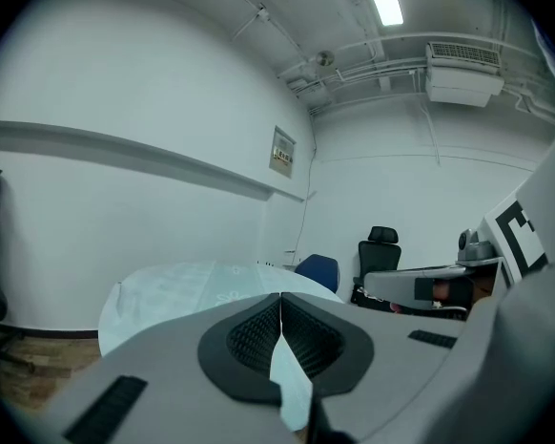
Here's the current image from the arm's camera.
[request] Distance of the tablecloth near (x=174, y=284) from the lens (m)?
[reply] 0.51m
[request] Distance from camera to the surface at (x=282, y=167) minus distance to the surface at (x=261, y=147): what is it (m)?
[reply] 0.30m
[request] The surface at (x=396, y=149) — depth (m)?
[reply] 1.38m
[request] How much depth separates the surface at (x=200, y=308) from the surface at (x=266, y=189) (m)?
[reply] 1.26m
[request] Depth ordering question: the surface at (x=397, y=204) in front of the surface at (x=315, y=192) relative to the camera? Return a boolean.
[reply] True
